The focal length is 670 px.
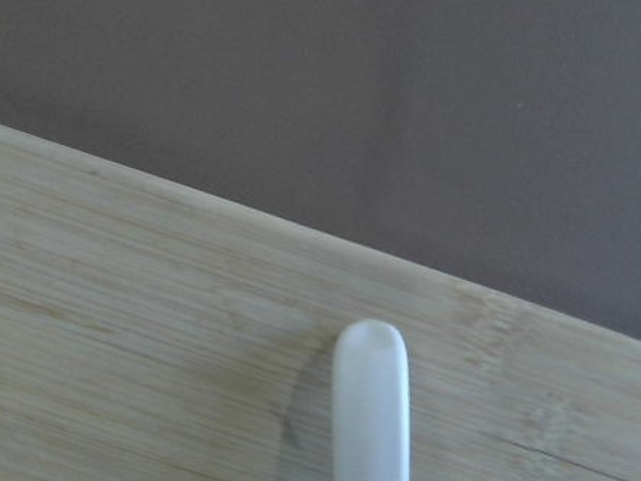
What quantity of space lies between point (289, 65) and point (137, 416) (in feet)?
0.323

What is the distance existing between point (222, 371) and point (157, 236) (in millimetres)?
36

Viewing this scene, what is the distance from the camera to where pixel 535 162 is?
18.4cm

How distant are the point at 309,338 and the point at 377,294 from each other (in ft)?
0.065

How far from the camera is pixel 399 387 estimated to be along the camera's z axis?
150 millimetres

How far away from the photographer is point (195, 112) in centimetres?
18.1

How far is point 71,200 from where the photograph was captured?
0.165 meters

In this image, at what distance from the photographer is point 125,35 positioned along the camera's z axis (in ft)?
0.594

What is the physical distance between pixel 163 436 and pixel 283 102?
91mm

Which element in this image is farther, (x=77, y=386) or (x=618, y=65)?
(x=618, y=65)

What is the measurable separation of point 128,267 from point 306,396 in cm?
5.4

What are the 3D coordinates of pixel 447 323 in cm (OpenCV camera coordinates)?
(3.1, 2.1, 16.8)

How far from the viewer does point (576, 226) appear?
0.185 m

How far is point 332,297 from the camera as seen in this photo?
0.548 ft

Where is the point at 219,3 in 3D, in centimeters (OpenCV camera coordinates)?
(-2.8, -6.5, 18.2)

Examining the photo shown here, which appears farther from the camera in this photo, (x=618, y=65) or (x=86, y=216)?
(x=618, y=65)

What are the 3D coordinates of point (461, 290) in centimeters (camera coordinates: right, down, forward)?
(3.5, 1.2, 16.9)

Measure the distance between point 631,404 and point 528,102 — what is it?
83 mm

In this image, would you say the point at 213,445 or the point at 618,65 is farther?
the point at 618,65

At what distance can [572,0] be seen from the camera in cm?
18.5

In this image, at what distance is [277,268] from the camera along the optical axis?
16.7 cm
